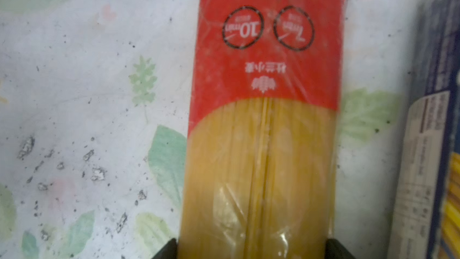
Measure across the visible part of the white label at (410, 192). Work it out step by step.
Actual size ≈ 1.6 cm
Edges: (396, 191), (434, 196)
Size in the image = √((434 − 396)² + (196 − 191)²) = 38 px
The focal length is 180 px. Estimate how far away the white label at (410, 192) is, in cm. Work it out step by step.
Distance = focal length × actual size ÷ size in the image = 180 × 1.6 ÷ 38 = 7.6 cm
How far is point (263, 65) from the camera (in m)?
0.085
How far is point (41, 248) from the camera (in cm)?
12.2
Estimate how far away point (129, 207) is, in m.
0.116
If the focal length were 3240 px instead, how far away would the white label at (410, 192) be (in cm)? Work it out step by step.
Distance = focal length × actual size ÷ size in the image = 3240 × 1.6 ÷ 38 = 136.4 cm
